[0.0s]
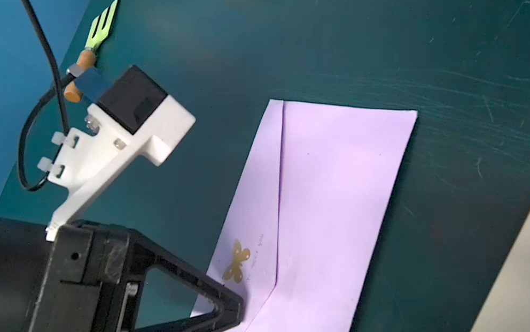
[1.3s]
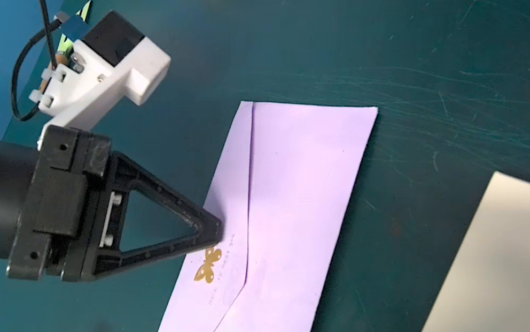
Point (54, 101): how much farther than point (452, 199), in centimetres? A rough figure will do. 4 cm behind.
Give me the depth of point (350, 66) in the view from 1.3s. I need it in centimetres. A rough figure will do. That's 23 cm.
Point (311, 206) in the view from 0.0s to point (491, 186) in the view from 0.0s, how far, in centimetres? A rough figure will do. About 10 cm.
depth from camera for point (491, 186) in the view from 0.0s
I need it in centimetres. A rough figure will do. It's about 17 cm away.
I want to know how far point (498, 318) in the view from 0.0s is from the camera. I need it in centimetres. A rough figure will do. Maybe 15 cm.
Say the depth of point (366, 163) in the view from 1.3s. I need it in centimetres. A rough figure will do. 20 cm.
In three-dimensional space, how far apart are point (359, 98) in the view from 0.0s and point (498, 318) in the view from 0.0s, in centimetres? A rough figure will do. Straight line: 13 cm.
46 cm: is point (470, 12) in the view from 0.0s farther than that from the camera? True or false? false
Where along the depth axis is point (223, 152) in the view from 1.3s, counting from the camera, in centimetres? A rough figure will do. Roughly 27 cm.
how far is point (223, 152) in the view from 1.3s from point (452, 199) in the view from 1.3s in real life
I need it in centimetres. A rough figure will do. Looks like 16 cm.
